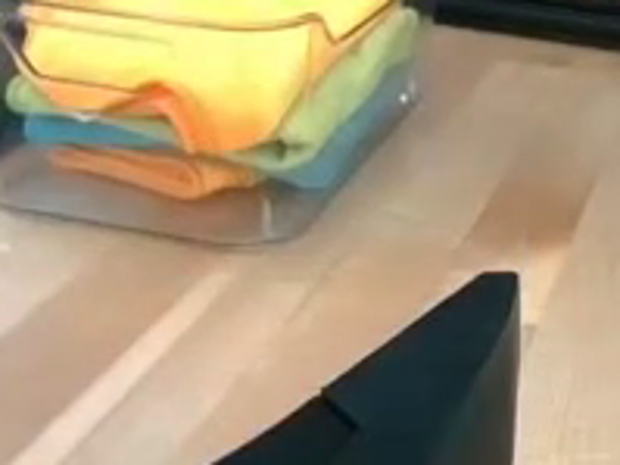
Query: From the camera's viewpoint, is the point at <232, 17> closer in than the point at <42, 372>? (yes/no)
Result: No.
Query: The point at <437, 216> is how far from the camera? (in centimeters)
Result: Approx. 48.3 cm.
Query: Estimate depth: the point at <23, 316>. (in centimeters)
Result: Approx. 43.2 cm.
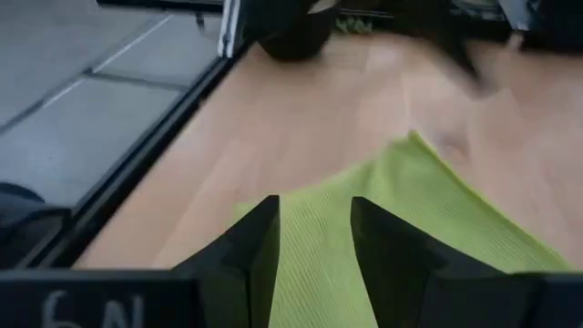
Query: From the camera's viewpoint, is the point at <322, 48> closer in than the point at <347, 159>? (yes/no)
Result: No.
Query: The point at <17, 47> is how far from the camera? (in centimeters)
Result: Approx. 192.1 cm.
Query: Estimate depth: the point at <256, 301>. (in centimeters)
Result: Approx. 6.9 cm.
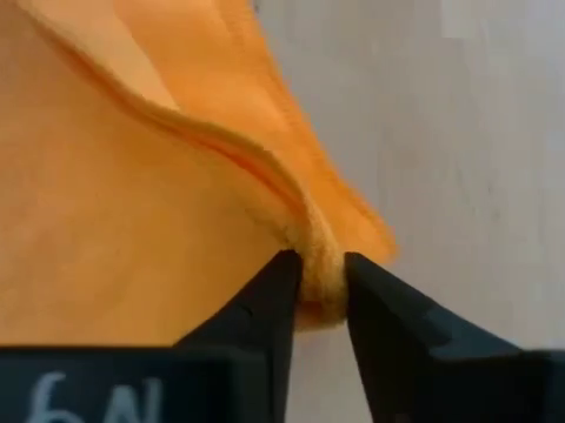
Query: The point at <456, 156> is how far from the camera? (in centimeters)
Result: Approx. 20.7 cm.
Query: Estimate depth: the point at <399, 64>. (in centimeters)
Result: Approx. 21.2 cm.
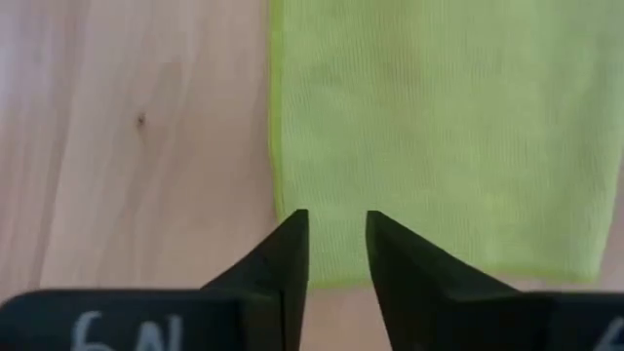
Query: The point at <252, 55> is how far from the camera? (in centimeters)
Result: Approx. 13.3 cm.
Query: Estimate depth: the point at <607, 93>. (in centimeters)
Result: Approx. 14.3 cm.
